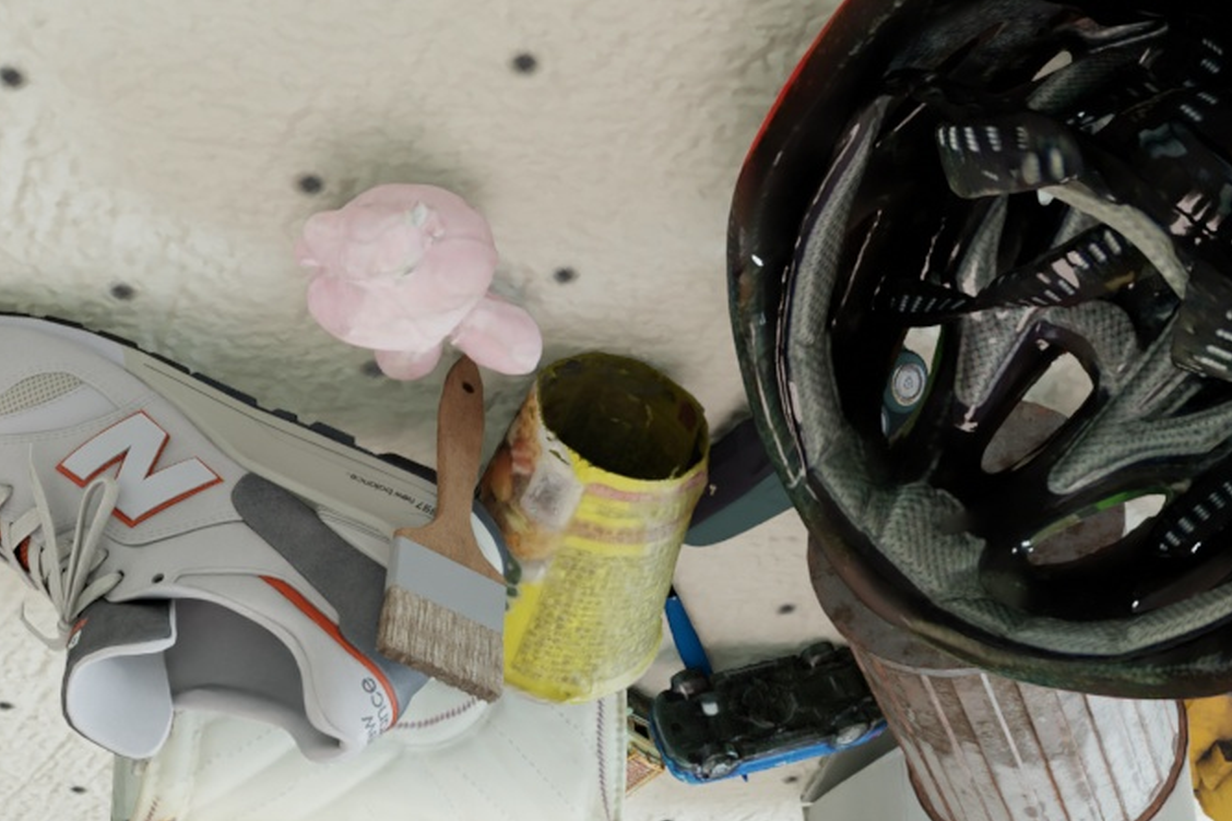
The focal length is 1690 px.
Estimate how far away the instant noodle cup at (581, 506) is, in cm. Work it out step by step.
Edge pixels: (632, 356), (534, 697)
True size parallel to the image plane ≈ 13.4 cm
Size in pixels = √((632 − 534)² + (697 − 356)²) = 355 px
Depth = focal length × true size ÷ size in pixels = 1690 × 13.4 ÷ 355 = 63.8 cm
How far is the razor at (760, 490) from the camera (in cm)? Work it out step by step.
Edge pixels: (697, 504), (927, 389)
True size parallel to the image plane ≈ 10.0 cm
Size in pixels = √((927 − 697)² + (504 − 389)²) = 257 px
Depth = focal length × true size ÷ size in pixels = 1690 × 10.0 ÷ 257 = 65.8 cm
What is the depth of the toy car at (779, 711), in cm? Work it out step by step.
Edge pixels: (647, 735), (870, 689)
True size parallel to the image plane ≈ 11.0 cm
Size in pixels = √((870 − 647)² + (735 − 689)²) = 228 px
Depth = focal length × true size ÷ size in pixels = 1690 × 11.0 ÷ 228 = 81.5 cm
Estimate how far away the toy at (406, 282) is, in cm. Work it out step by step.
Edge pixels: (311, 316), (532, 317)
True size parallel to the image plane ≈ 7.2 cm
Size in pixels = √((532 − 311)² + (317 − 316)²) = 221 px
Depth = focal length × true size ÷ size in pixels = 1690 × 7.2 ÷ 221 = 55.1 cm
